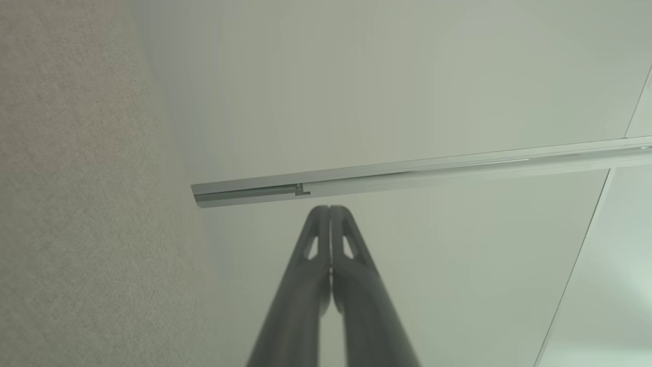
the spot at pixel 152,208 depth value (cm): 29.9
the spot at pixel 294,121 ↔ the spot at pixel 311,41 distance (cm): 15.7
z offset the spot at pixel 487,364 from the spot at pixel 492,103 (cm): 39.7
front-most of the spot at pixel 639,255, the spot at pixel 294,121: spot at pixel 294,121
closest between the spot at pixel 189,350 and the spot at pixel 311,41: spot at pixel 189,350
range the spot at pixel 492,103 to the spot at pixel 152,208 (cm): 67.6
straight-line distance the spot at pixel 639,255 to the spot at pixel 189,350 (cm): 117.2
